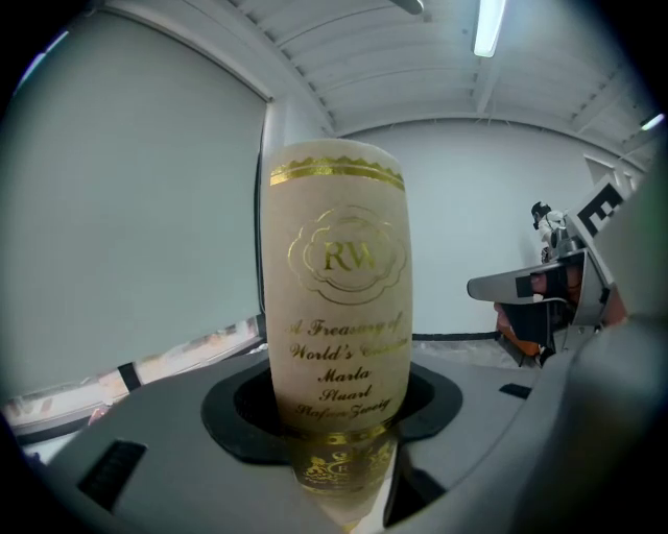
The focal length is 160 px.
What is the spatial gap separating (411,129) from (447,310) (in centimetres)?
229.0

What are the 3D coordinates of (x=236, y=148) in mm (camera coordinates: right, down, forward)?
(-685, -832, 837)

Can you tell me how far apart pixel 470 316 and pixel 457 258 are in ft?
2.322

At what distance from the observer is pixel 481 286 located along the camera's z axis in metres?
0.132

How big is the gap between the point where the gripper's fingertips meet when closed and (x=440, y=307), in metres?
1.964

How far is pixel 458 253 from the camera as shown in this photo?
1483mm

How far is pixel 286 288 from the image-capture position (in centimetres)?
5.6

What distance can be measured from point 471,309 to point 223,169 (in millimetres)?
2612

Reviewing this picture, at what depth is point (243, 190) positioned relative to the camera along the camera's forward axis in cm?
94.4

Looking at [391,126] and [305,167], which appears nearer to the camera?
[305,167]

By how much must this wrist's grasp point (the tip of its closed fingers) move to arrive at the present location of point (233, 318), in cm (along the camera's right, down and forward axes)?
(-64.0, 26.6, 74.8)

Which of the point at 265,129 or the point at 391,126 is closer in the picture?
the point at 265,129

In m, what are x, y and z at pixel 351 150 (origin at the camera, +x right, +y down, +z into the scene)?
(0.006, -0.045, 0.053)

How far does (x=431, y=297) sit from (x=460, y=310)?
39.0 cm

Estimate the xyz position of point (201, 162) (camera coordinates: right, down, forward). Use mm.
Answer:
(-758, -604, 638)

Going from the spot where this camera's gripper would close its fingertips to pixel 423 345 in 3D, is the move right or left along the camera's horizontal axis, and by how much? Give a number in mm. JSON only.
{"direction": "right", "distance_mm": 1036}

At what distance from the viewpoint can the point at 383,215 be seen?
57mm

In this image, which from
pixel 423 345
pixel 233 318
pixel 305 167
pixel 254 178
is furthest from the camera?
pixel 423 345

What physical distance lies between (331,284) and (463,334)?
7.402 feet

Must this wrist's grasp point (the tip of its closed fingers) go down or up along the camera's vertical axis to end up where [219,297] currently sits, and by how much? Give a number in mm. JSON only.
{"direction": "down", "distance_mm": 123}

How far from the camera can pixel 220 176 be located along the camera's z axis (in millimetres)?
769

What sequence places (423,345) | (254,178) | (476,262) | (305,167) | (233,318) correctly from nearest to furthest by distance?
1. (305,167)
2. (233,318)
3. (254,178)
4. (476,262)
5. (423,345)

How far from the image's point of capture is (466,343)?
1.421 metres

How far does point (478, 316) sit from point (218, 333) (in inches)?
98.90

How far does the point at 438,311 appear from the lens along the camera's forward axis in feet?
5.269

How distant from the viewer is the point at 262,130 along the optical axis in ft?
3.373

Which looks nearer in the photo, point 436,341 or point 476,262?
point 476,262
